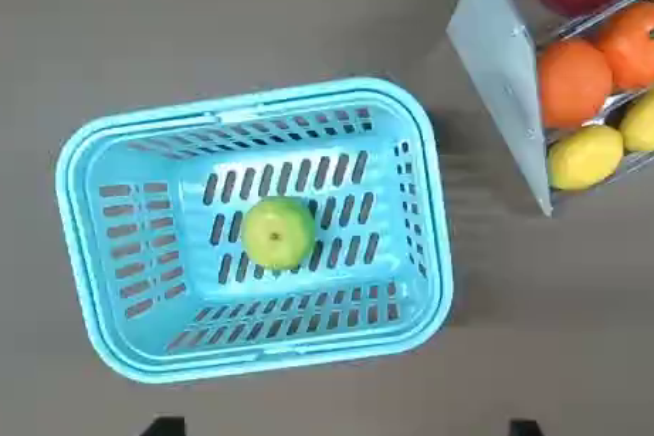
Q1. How much distance lies between the basket located at 108,281 and the green apple located at 278,235, point to point? (in inches) Reply in plain English.
A1. The vector from the basket located at 108,281 to the green apple located at 278,235 has a length of 6.6 inches.

Q2. Would a 6 inches slot accommodate the basket located at 108,281 widthwise? Answer yes or no.
A2. No

